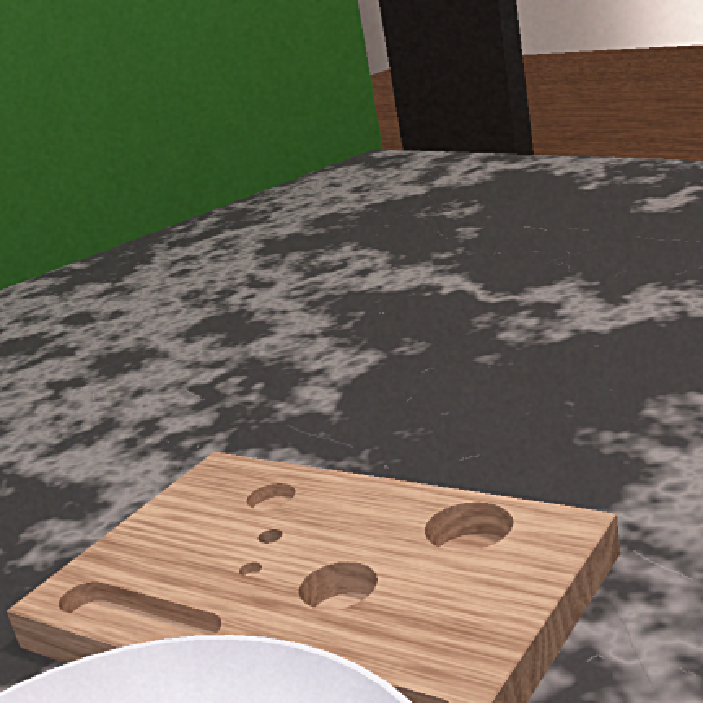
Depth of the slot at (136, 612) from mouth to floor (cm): 0.7 cm
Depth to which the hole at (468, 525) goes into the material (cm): 1.2 cm
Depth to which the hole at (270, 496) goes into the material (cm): 0.5 cm
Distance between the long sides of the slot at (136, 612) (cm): 1.6 cm
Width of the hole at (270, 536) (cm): 0.8 cm
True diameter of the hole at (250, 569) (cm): 0.7 cm
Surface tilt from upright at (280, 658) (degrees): 24 degrees
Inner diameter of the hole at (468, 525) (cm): 2.7 cm
